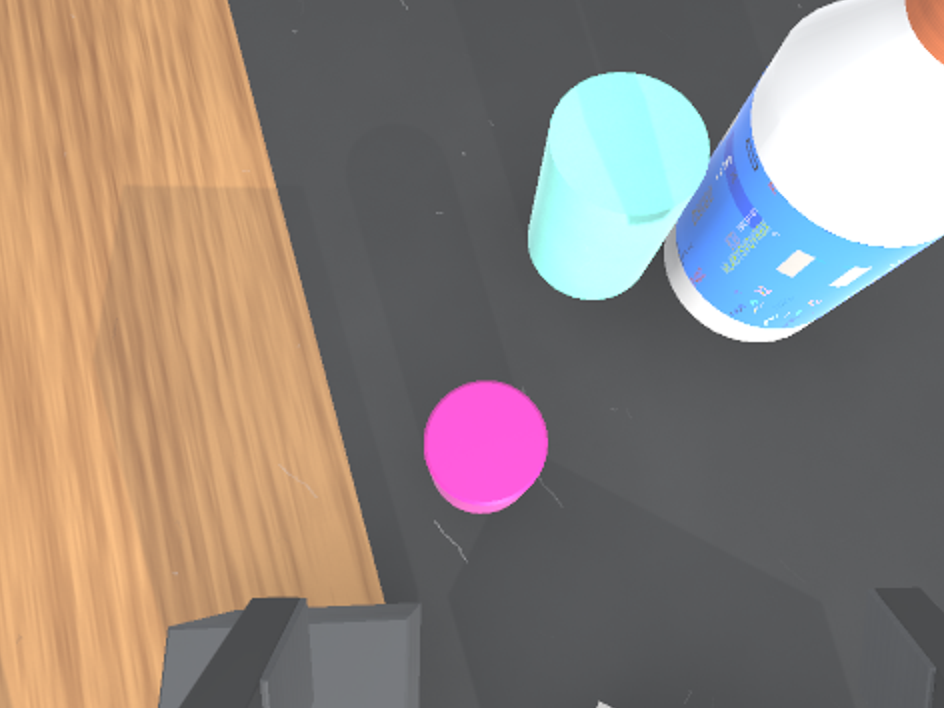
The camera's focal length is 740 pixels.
### How far left or right should I steer the arm to line up with the cube at (x=345, y=681)? Roughly is fine.
left 2 in

### Straight-line distance, gripper fingertips to the cylinder at (x=613, y=183)? Roughly is fine.
roughly 4 in

### What's the approach-axis offset to the cube at (x=345, y=681) from the fingertips? Roughly is fine.
roughly 1 in

### Up or down relative to the camera picture to get the arm pointing at the cube at (x=345, y=681)?
down

### To center the gripper on the cylinder at (x=485, y=445), go left or right?
left

### Which way should the end effector shift to line up with the bottle, left or right?
right

